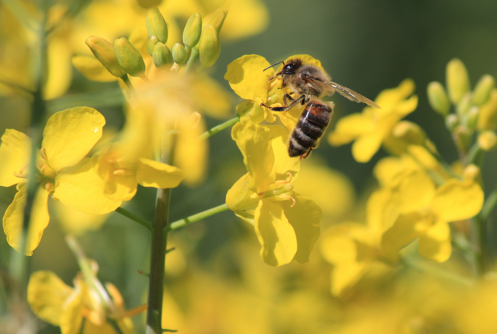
Input: Say the depth of pixel (58, 132). Answer in cm.
Output: 8.9 cm
Input: Depth to the yellow petal located at (256, 153), please. Answer in cm.
Output: 9.0 cm
Input: distance from camera to the cluster of green buds located at (157, 47), in cm?
Output: 9.1 cm
Input: In the actual world, pixel (58, 132) is how far from the cluster of green buds located at (157, 47), in cm?
Output: 1.6 cm
Input: Could you check if pixel (482, 104) is closer to the camera than 30 cm? (yes/no)
Output: yes
Input: I'm wondering how far pixel (303, 78) is from the yellow petal located at (256, 153). Answer in cm.
Output: 3.8 cm
Input: What's the depth of pixel (303, 78) in this frame, in cm?
Output: 12.4 cm
